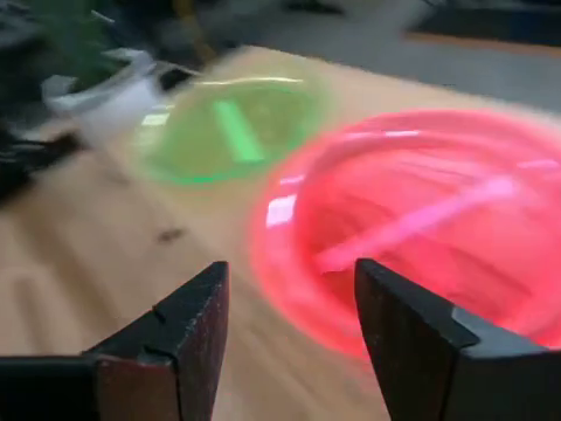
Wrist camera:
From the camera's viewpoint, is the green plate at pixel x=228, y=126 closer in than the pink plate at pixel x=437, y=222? No
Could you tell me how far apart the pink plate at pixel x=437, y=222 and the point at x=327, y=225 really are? 5.4 centimeters
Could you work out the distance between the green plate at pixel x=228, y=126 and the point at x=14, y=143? 51.2 centimeters
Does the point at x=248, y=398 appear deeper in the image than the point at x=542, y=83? No
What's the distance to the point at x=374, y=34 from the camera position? 253.9 centimeters
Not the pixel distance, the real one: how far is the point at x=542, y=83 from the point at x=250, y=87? 193.9 centimeters
